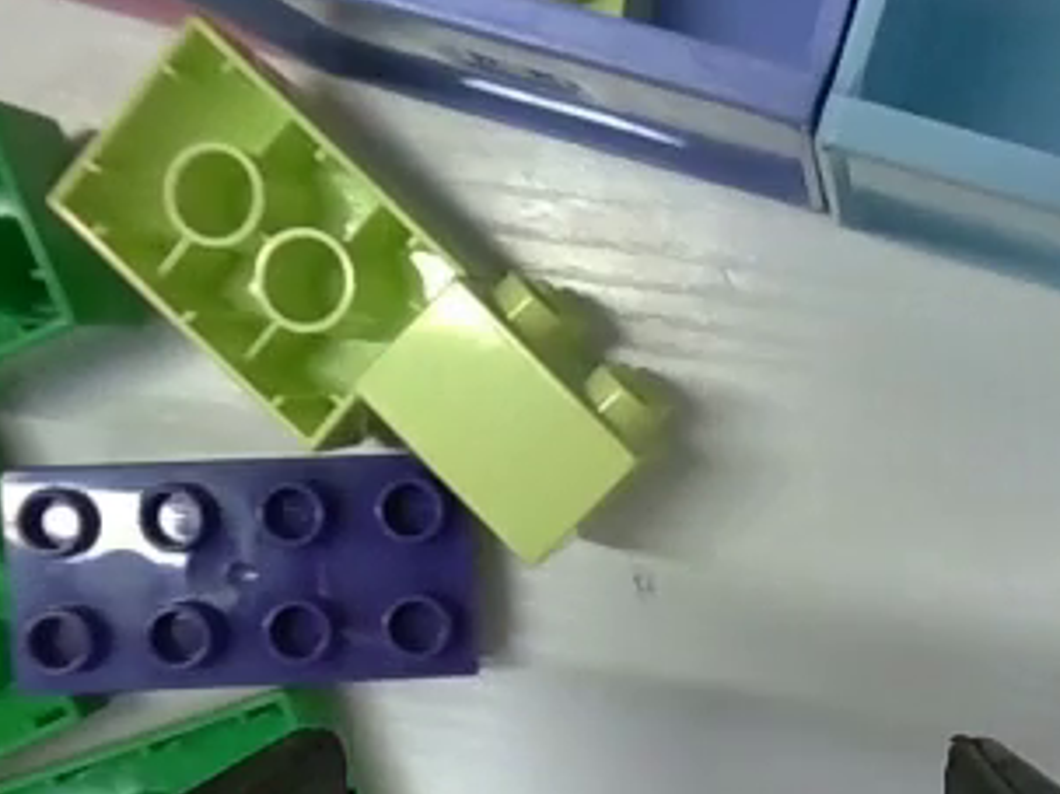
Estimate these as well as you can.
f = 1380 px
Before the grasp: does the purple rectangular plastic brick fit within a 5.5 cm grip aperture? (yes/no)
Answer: Yes.
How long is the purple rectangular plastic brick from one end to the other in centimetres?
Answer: End to end, the purple rectangular plastic brick spans about 6.3 cm.
